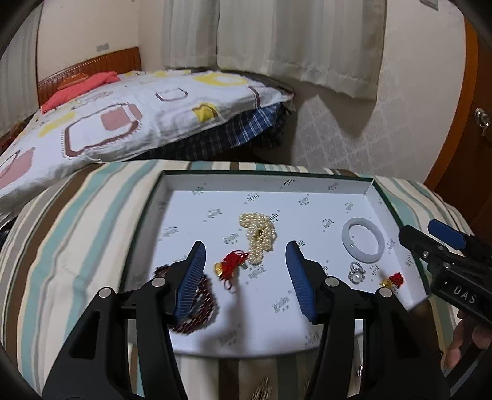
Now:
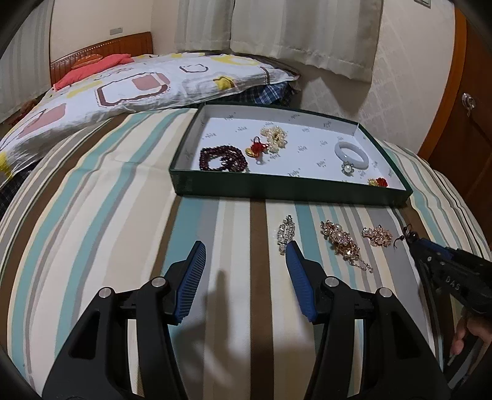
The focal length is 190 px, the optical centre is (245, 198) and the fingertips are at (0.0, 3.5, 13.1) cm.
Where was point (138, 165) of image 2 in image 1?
[87, 286]
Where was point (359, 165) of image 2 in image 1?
[372, 259]
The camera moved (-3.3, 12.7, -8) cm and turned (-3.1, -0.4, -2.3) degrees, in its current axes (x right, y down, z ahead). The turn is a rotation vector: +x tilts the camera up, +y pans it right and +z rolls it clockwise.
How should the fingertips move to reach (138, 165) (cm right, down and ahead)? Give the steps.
In image 1: (87, 286)
Lens distortion: too large to triangulate
Depth ~ 22.9 cm
Right of the camera ~ -14.7 cm
Down from the camera ~ -4.6 cm
Offset = (right, down, depth) - fingertips = (-14.7, -4.6, 22.9) - (0.0, 3.5, 13.1) = (-14.7, -8.1, 9.8) cm
Between the fingers? no
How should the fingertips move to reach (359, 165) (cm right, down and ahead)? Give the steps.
In image 1: (372, 259)
Lens distortion: too large to triangulate
Depth ~ 27.0 cm
Right of the camera ~ 19.0 cm
Down from the camera ~ -5.5 cm
Offset = (right, down, depth) - fingertips = (19.0, -5.5, 27.0) - (0.0, 3.5, 13.1) = (19.0, -9.0, 13.9) cm
Between the fingers? no
